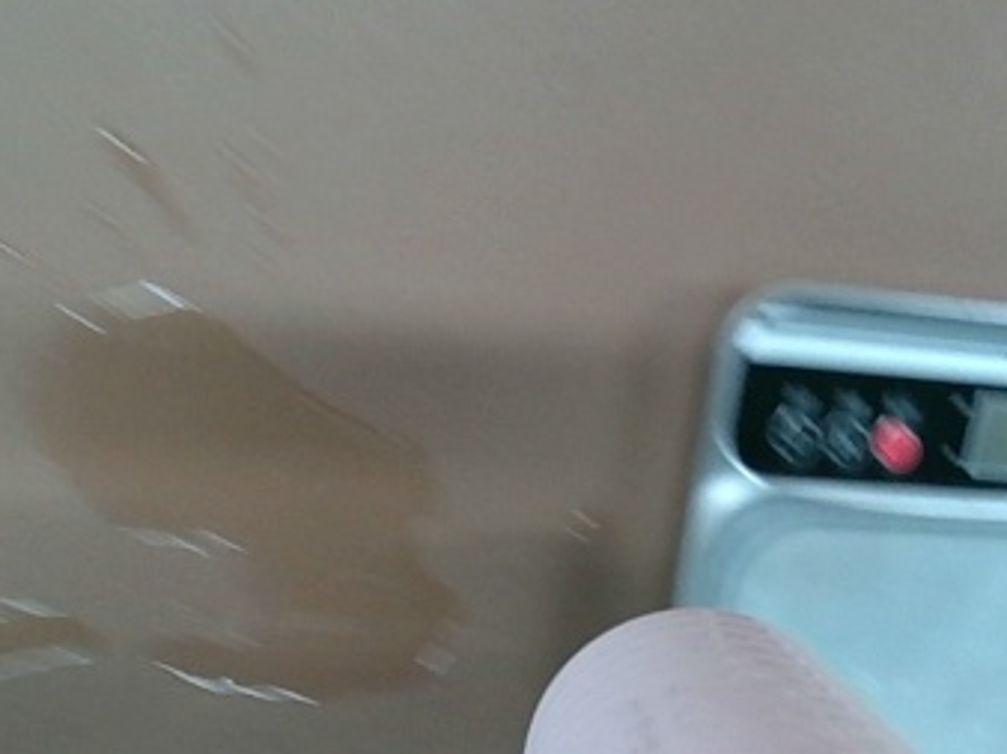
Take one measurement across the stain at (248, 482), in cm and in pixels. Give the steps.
True span ≈ 12.4 cm
Endpoints: (144, 283), (358, 692)
Apparent span = √((358 - 144)² + (692 - 283)²) = 462 px
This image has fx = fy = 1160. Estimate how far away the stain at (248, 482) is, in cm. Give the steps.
Distance from the camera = focal length · true span / apparent span = 1160 · 12.4 / 462 = 31.1 cm
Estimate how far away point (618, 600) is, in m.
0.335
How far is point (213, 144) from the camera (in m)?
0.266
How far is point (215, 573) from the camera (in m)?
0.304
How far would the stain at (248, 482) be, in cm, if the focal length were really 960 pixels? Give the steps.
Distance from the camera = focal length · true span / apparent span = 960 · 12.4 / 462 = 25.8 cm
